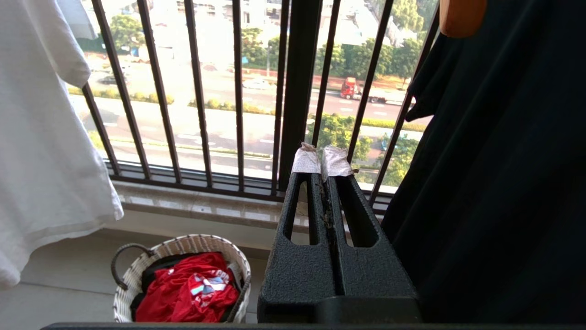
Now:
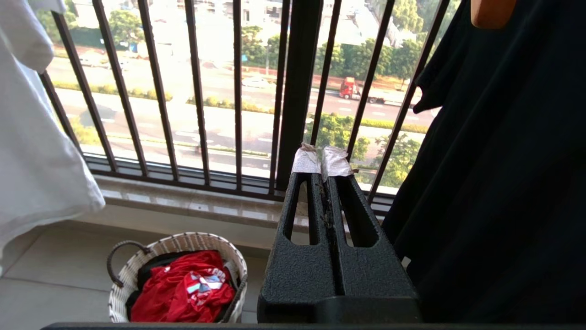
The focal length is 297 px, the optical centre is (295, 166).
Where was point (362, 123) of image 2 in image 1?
[364, 123]
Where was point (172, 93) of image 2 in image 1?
[174, 96]
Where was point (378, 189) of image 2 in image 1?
[380, 189]
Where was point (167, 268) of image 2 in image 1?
[171, 271]
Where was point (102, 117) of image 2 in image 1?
[104, 121]
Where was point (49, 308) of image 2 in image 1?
[55, 311]
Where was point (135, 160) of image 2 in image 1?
[138, 163]
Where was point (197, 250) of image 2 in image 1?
[200, 252]
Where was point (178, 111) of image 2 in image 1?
[180, 114]
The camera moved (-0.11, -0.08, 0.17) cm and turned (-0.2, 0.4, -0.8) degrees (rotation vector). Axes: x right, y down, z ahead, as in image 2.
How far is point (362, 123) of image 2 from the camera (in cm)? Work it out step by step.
Same point in image 1: (364, 123)
Lens distortion: small
Corrected for the turn = (364, 123) rotated by (0.2, -0.4, 0.8) degrees = (362, 123)
Parallax in x = 362 − 362 = 0 px, too small to triangulate
Depth ≈ 95.6 cm
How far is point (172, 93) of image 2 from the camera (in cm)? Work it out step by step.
Same point in image 1: (174, 96)
Lens distortion: small
Corrected for the turn = (174, 96) rotated by (0.2, -0.4, 0.8) degrees = (172, 93)
Parallax in x = 172 − 172 = 0 px, too small to triangulate
Depth ≈ 99.8 cm
